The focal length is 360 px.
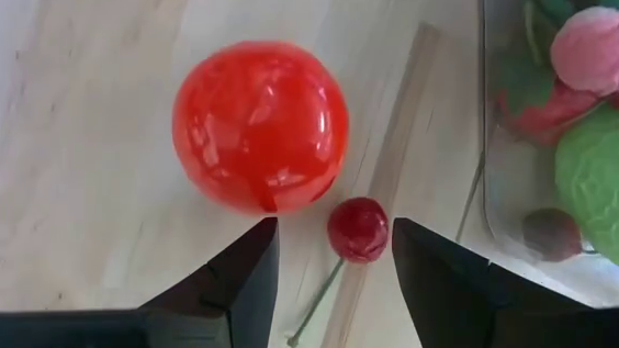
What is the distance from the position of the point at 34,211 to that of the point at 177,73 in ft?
0.229

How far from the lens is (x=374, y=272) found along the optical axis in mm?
147

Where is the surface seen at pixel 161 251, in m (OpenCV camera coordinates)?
(-0.055, 0.029, 0.133)

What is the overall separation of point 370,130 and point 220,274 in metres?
0.093

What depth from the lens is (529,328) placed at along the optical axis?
0.052 m

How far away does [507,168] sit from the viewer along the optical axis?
15.4cm

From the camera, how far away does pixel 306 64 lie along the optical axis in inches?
4.10

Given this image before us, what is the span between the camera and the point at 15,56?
122mm

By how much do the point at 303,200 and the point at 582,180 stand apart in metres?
0.104

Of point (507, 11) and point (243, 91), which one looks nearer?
point (243, 91)

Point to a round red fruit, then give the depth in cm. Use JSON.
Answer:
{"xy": [259, 124], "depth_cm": 9.5}

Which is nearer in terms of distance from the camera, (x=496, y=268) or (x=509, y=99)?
(x=496, y=268)

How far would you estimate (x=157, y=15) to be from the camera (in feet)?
0.423

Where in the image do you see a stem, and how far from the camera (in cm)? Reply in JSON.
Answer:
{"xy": [319, 298], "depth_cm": 14.4}

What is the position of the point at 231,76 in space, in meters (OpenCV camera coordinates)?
(-0.021, -0.026, 0.096)

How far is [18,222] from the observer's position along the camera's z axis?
0.125 meters

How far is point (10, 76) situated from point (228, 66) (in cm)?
8.5

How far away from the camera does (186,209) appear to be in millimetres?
134

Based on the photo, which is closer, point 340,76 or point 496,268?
point 496,268
